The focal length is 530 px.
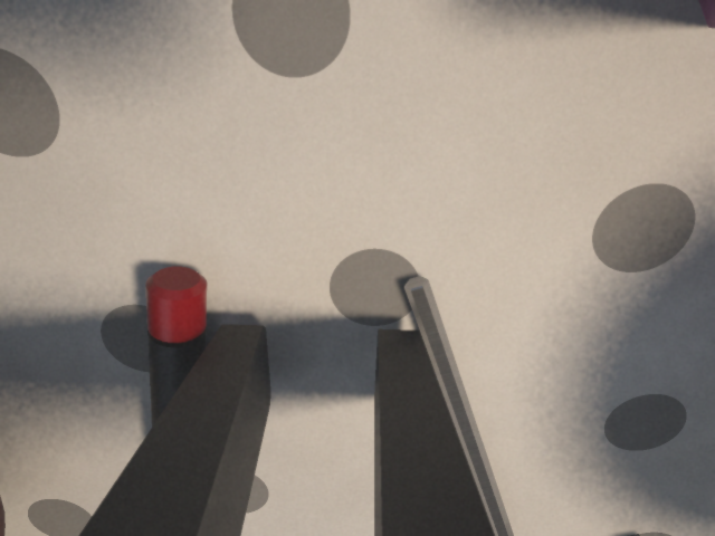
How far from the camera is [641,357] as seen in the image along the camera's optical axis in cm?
8.8

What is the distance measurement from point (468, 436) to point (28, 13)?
0.091m

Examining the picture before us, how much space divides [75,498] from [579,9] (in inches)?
4.97

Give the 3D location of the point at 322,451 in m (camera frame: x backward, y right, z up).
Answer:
(-0.101, -0.007, -0.036)

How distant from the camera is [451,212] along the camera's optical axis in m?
0.076

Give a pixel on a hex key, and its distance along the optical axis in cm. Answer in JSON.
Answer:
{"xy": [457, 400], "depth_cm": 8.9}

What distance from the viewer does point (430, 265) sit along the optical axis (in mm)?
80

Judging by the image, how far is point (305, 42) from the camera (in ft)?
0.214

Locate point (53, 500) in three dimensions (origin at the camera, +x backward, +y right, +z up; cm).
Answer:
(-11.1, -6.4, -4.9)

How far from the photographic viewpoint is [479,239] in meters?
0.078

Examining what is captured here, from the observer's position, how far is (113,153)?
0.073 m

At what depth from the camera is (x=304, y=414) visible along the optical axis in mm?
97

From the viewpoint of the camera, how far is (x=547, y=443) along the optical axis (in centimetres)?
9.9

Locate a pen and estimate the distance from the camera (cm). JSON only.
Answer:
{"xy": [173, 331], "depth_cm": 7.7}
